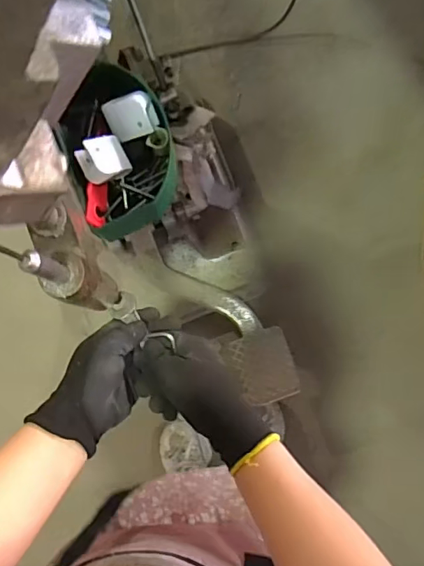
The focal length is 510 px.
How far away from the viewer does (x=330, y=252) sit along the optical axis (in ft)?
4.56

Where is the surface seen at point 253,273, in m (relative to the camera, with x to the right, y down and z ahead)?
(0.097, -0.014, 1.270)

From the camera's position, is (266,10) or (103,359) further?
(266,10)

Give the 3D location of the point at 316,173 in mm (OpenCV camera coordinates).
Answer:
(250, -256, 1329)

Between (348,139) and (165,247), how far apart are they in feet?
1.85

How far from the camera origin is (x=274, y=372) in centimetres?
115.8

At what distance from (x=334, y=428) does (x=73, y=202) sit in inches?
51.93

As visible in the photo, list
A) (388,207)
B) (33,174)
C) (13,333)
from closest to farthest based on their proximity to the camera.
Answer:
1. (33,174)
2. (388,207)
3. (13,333)

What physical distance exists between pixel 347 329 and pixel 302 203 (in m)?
0.38

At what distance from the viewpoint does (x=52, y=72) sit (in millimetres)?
105

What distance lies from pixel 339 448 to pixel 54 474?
133.9cm

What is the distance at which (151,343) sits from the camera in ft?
1.60

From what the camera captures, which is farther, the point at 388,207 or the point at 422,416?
the point at 422,416

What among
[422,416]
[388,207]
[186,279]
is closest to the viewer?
[186,279]

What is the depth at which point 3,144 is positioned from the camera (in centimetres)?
11.8

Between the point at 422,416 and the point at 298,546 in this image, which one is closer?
the point at 298,546

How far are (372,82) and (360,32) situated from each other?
0.397 feet

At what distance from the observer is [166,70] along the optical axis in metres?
0.86

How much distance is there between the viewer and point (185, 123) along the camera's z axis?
2.820 feet

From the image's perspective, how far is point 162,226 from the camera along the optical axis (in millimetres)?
1195

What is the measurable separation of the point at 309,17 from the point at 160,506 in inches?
48.23

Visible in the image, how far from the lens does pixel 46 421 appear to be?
1.289 feet

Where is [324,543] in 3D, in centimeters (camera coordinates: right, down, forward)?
(8.0, 18.5, 34.3)
